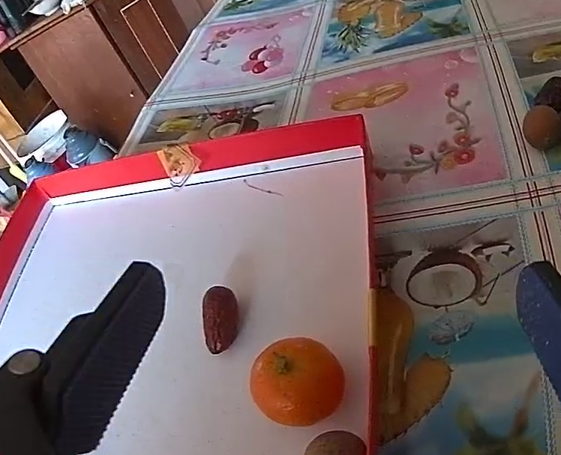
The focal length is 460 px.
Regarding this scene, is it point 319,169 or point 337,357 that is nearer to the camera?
point 337,357

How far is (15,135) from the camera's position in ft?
5.95

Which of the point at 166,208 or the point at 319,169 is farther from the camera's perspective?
the point at 166,208

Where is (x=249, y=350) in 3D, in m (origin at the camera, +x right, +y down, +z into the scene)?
(-0.015, 0.055, 0.201)

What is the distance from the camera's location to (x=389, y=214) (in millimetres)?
227

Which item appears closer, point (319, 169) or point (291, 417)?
point (291, 417)

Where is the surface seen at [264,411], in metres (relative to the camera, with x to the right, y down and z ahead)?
(-0.007, 0.069, 0.163)

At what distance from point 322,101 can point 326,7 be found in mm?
161

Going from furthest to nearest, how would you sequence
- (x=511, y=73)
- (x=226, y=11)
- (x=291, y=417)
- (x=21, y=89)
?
1. (x=21, y=89)
2. (x=226, y=11)
3. (x=511, y=73)
4. (x=291, y=417)

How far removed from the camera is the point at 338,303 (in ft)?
0.66

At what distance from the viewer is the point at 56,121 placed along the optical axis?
5.460ft

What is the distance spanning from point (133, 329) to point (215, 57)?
36.7 cm

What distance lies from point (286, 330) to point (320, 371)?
4.4 centimetres

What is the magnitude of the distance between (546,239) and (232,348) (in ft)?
0.48

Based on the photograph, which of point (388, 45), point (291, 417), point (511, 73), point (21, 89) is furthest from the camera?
point (21, 89)

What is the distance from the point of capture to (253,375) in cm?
16.5

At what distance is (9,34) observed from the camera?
135.5 centimetres

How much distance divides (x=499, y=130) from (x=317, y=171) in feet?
0.34

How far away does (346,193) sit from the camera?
0.785 feet

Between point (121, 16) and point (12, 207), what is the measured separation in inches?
46.06

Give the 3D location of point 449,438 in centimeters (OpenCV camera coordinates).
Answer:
(5.8, 8.0, 14.8)

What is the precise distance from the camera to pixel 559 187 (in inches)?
7.46

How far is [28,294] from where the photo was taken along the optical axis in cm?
28.1
